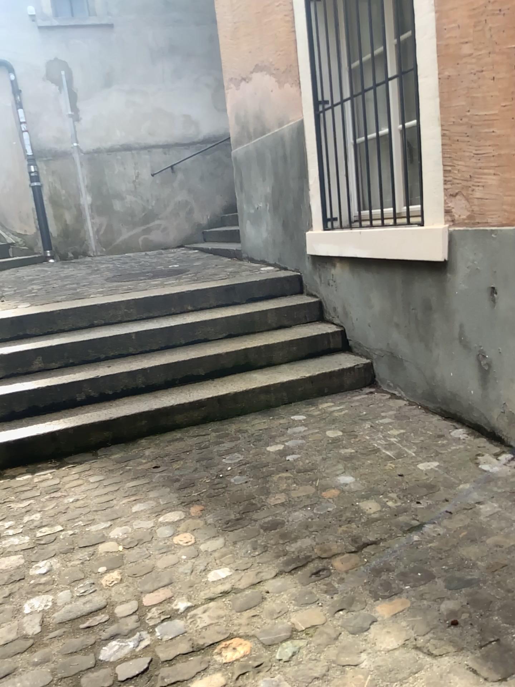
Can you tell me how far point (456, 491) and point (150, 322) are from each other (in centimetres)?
222

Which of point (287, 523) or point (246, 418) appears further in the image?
point (246, 418)

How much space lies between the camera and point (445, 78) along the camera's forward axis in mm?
2385

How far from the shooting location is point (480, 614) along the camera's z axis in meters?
1.48

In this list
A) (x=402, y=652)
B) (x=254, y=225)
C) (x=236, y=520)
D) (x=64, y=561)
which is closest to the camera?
(x=402, y=652)

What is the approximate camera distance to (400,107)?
3.08 meters

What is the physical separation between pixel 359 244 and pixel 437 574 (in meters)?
1.91

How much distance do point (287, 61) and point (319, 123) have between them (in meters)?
0.66

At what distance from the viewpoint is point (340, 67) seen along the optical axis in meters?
3.57

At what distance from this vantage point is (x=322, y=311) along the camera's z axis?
13.0ft

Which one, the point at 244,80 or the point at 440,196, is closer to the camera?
the point at 440,196

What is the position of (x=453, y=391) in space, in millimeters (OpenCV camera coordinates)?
(935, 265, 2699)

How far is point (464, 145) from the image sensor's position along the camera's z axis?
7.74 feet

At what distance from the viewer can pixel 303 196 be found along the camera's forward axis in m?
3.89

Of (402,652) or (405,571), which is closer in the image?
(402,652)

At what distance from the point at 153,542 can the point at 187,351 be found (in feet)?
5.43

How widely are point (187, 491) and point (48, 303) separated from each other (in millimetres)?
2056

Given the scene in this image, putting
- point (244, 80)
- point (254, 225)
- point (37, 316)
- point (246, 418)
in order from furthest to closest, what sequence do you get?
1. point (254, 225)
2. point (244, 80)
3. point (37, 316)
4. point (246, 418)

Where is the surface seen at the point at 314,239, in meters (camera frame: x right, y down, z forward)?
(0.36, -0.62, 3.61)

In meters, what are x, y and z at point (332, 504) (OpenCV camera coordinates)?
(0.28, 0.63, 2.11)

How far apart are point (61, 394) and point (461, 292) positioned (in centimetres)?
214

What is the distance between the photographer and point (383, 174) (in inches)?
133

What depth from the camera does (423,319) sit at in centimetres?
283
